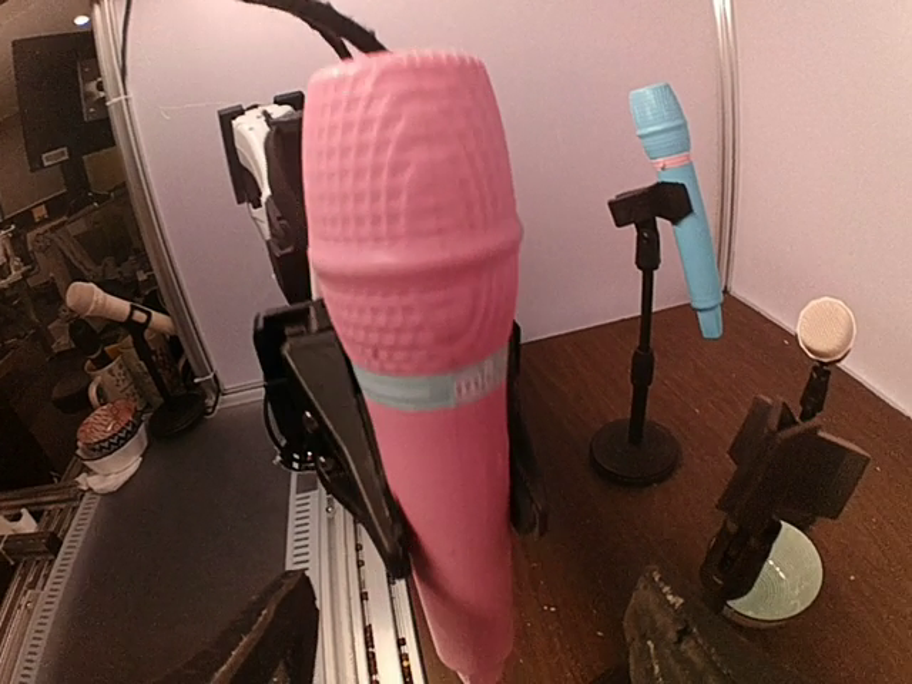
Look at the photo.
If this photo were printed mirror-reversed across a two-page spread, which page would the pale ribbed disc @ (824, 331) be on, right or left?
Answer:
left
If you're looking at the pink microphone in the image and want to look at the pale ribbed disc next, which way do you shift your gaze, right or left?
Answer:
right
Suppose a depth sensor read the pale ribbed disc as exactly as far away as the pink microphone, and the reading for the pink microphone was accurate. Was the reading for the pale ribbed disc too high or too low?
Answer:
too low
Which would a tape measure from the camera show a smaller reading for, the pale ribbed disc or the pink microphone?
Answer:
the pink microphone
